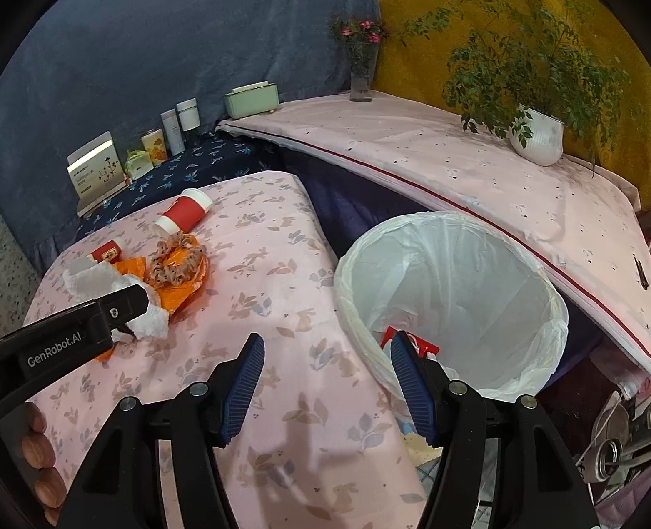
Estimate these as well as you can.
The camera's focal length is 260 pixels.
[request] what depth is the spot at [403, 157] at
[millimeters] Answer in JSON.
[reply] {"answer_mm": 388}
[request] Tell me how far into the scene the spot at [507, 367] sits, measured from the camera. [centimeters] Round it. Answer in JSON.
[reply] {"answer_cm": 23}
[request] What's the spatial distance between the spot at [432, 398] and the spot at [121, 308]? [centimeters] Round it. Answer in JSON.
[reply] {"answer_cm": 15}
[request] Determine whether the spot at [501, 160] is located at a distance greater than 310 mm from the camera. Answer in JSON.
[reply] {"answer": true}
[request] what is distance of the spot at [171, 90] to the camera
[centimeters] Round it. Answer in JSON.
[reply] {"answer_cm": 69}
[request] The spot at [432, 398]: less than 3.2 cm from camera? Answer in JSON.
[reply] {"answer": false}
